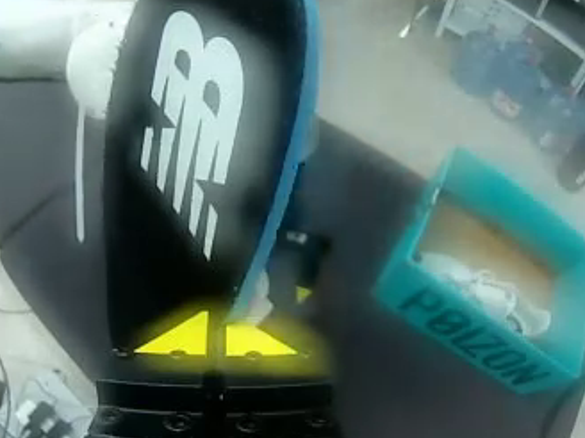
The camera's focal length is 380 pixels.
Now determine: the spot at pixel column 350, row 2 or the spot at pixel column 478, row 373, which is farther from the camera? the spot at pixel column 350, row 2
What's the 3D distance the spot at pixel column 384, row 72 to the spot at pixel column 350, row 2 (centimetres)? Round it. 91 cm
If you measured straight from the spot at pixel column 441, row 13 to the spot at pixel column 478, row 373 with a ruler, what would you get (centimetres)? Round it. 281 cm
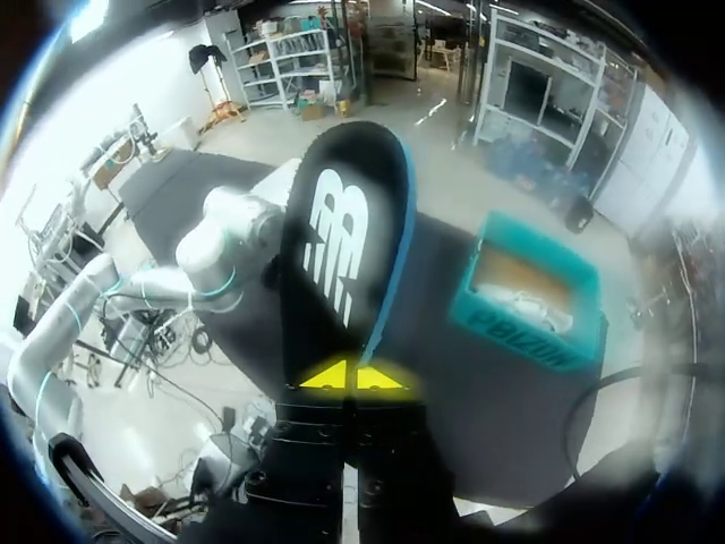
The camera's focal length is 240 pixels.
Now determine: the spot at pixel column 425, row 181 or the spot at pixel column 221, row 183, which is farther from the camera? the spot at pixel column 425, row 181
What's the 3D distance the spot at pixel column 512, row 170 to the spot at pixel column 232, row 166 (centimetres)? Round it. 237 cm
If you measured straight from the spot at pixel column 425, row 181 to the spot at pixel column 537, row 169 with a ruler, what would you get (centimetres)? Round it. 118 cm
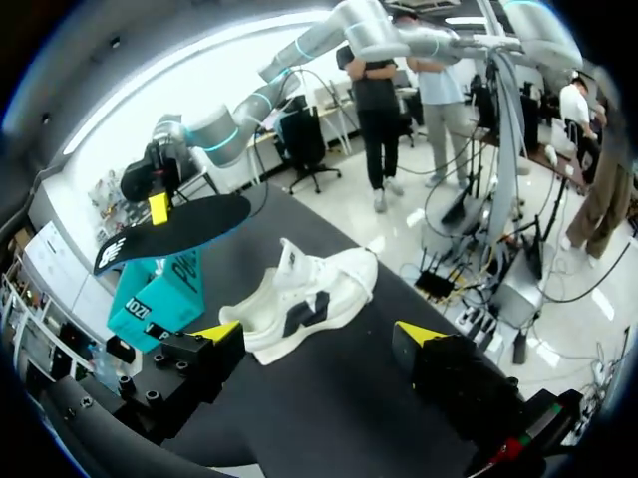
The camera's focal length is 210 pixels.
Now determine: the spot at pixel column 346, row 313 or the spot at pixel column 222, row 224, which is farther from the camera? the spot at pixel column 346, row 313
What's the 3D distance the spot at pixel column 319, row 343 to the spot at pixel column 230, row 316 (centimetres)? Round it. 15 cm
If you measured straight from the spot at pixel column 346, row 313 to the spot at pixel column 155, row 308 with a ruler, what would you get (centimetres)? Round it. 44 cm
